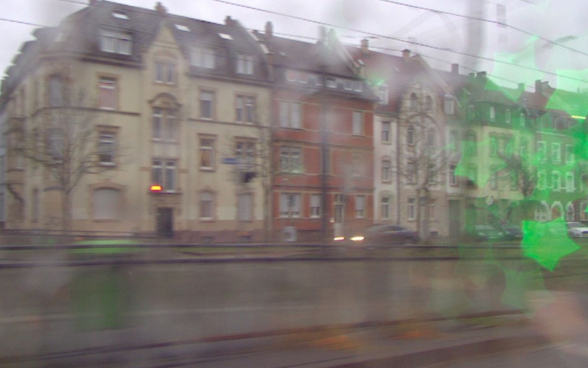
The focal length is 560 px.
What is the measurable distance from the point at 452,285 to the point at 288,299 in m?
3.32

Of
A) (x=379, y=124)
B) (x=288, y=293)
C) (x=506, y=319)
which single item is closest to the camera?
(x=288, y=293)

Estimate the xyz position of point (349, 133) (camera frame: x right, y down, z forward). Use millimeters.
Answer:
(4654, -4199, 49775)

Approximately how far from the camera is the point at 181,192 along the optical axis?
130ft

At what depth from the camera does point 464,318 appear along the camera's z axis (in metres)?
7.41

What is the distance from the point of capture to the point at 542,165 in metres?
67.1

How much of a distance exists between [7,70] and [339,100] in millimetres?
29217

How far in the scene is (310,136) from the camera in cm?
4712

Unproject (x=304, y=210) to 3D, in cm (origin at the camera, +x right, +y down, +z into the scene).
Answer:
(77, 208, 4642)

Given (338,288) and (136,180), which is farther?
(136,180)

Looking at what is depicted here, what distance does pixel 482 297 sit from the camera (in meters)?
7.69

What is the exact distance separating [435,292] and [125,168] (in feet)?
110

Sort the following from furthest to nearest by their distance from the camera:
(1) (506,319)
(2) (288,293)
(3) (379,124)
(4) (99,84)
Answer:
(3) (379,124) → (4) (99,84) → (1) (506,319) → (2) (288,293)

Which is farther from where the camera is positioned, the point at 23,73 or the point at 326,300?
the point at 23,73

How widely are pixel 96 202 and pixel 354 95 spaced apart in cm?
2453

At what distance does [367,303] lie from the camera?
20.4 feet

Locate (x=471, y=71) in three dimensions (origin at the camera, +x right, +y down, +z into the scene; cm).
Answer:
(246, -152, 827)

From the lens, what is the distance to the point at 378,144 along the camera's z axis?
51.9 meters

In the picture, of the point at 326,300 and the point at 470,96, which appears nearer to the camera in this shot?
the point at 326,300

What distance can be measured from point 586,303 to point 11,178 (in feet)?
126

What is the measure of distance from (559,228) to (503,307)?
45.4 metres

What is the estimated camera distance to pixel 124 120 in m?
37.7

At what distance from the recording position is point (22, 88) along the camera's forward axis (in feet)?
132
